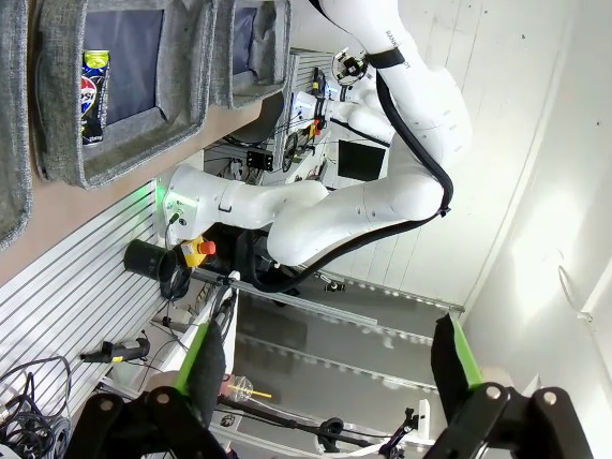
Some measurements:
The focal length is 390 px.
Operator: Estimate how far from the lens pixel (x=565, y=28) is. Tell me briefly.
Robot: Maybe 2.51 m.
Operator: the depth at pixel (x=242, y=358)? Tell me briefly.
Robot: Its depth is about 3.27 m.
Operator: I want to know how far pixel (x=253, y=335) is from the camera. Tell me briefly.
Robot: Estimated at 3.56 m.
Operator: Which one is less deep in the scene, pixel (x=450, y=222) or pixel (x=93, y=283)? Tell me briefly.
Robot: The nearer one is pixel (x=93, y=283).
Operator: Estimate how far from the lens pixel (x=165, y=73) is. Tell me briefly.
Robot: Maybe 0.54 m.
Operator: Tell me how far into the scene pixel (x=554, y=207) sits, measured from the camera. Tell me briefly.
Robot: The camera is 2.57 m from pixel (x=554, y=207).
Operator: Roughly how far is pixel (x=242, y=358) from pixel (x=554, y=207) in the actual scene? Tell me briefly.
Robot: Looks like 2.88 m.
